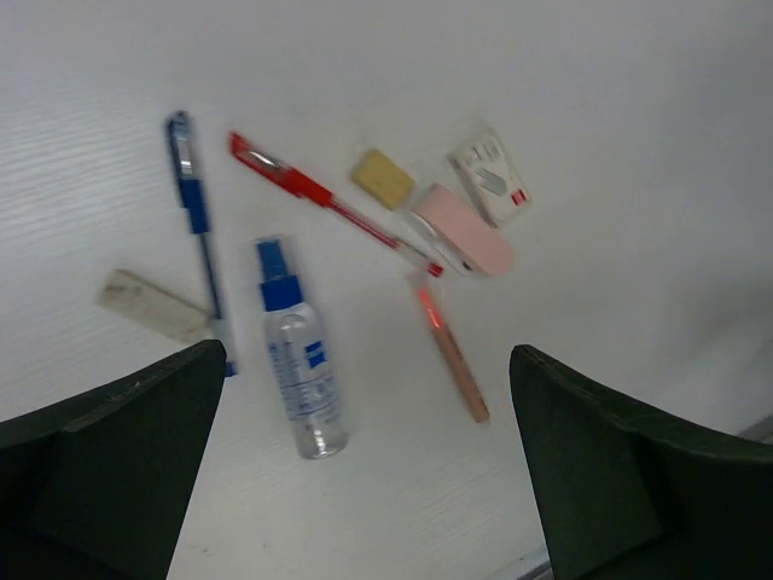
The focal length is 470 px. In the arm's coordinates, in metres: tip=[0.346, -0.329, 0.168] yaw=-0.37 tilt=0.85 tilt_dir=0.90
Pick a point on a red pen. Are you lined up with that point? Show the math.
Red pen: pixel (272, 168)
Going straight down, the gripper lands at: (304, 311)
Error right in the image ≈ -0.015 m
Error up in the image ≈ 0.079 m
Image right, in the arm's axes = (cos(yaw), sin(yaw)) = (cos(-0.37), sin(-0.37)) = (0.932, -0.362)
Image up, in the arm's axes = (-sin(yaw), cos(yaw)) = (0.362, 0.932)
Move = error right · image right + error up · image up = -0.015 · (0.932, -0.362) + 0.079 · (0.362, 0.932) = (0.015, 0.079) m
New position = tip + move = (0.346, -0.329) + (0.015, 0.079) = (0.361, -0.250) m
Length of the move = √(0.015² + 0.079²) = 0.080 m
Lined up (within 0.02 m)? 0.080 ≥ 0.02, so no
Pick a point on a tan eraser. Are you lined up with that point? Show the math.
Tan eraser: pixel (375, 174)
Going straight down, the gripper lands at: (304, 311)
Error right in the image ≈ 0.044 m
Error up in the image ≈ 0.078 m
Image right, in the arm's axes = (cos(yaw), sin(yaw)) = (cos(-0.37), sin(-0.37)) = (0.932, -0.362)
Image up, in the arm's axes = (-sin(yaw), cos(yaw)) = (0.362, 0.932)
Move = error right · image right + error up · image up = 0.044 · (0.932, -0.362) + 0.078 · (0.362, 0.932) = (0.069, 0.057) m
New position = tip + move = (0.346, -0.329) + (0.069, 0.057) = (0.415, -0.272) m
Length of the move = √(0.069² + 0.057²) = 0.089 m
Lined up (within 0.02 m)? 0.089 ≥ 0.02, so no
